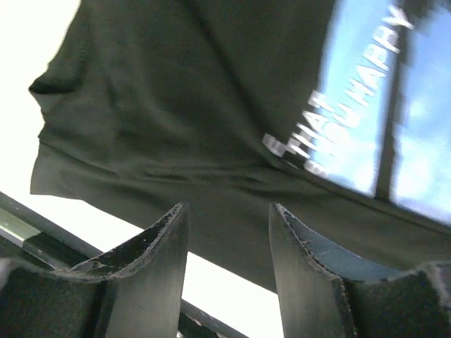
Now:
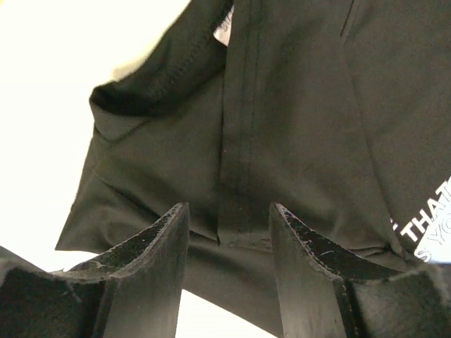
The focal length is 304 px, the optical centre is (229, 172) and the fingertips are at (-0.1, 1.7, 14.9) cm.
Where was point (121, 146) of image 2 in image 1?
[52, 117]
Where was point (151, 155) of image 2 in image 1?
[72, 119]
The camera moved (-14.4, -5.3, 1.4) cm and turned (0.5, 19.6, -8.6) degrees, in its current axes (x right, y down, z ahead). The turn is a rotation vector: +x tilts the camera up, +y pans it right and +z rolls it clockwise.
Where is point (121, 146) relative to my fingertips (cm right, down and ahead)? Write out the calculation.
Match in image 1: (52, 117)
Lens distortion: small
With the camera's turn undone = (52, 117) rotated by (-0.5, -19.6, 8.6) degrees = (-114, 58)
Parallax in x = -114 - 121 = -235 px
Pixels from centre = -114 - 229 = -343 px
Depth = (focal length * move right - pixels from centre * move ahead) / parallax = (304 * (-14.4) - (-343) * 1.4) / (-235) = (-4377.6 - (-480.2)) / (-235) = -3897.4 / (-235) = 16.6 cm
Right of the camera = (x - centre x) * depth / focal length = (121 - 229) * 16.6 / 304 = -5.9 cm
Down from the camera = (y - centre y) * depth / focal length = (146 - 172) * 16.6 / 304 = -1.4 cm
From the fingertips = (right, down, depth) - fingertips = (-5.9, -1.4, 16.6) - (-0.1, 1.7, 14.9) = (-5.8, -3.1, 1.7) cm
Is that point where the fingertips would close? no
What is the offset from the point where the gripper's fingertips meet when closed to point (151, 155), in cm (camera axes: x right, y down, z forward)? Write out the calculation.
Match in image 1: (72, 119)
Lens distortion: small
With the camera's turn undone = (72, 119) rotated by (-0.5, -19.6, 8.6) degrees = (-81, 68)
Parallax in x = -81 - 151 = -232 px
Pixels from centre = -81 - 229 = -310 px
Depth = (focal length * move right - pixels from centre * move ahead) / parallax = (304 * (-14.4) - (-310) * 1.4) / (-232) = (-4377.6 - (-434)) / (-232) = -3943.6 / (-232) = 17.0 cm
Right of the camera = (x - centre x) * depth / focal length = (151 - 229) * 17.0 / 304 = -4.4 cm
Down from the camera = (y - centre y) * depth / focal length = (155 - 172) * 17.0 / 304 = -1.0 cm
From the fingertips = (right, down, depth) - fingertips = (-4.4, -1.0, 17.0) - (-0.1, 1.7, 14.9) = (-4.3, -2.7, 2.1) cm
Is that point where the fingertips would close? no
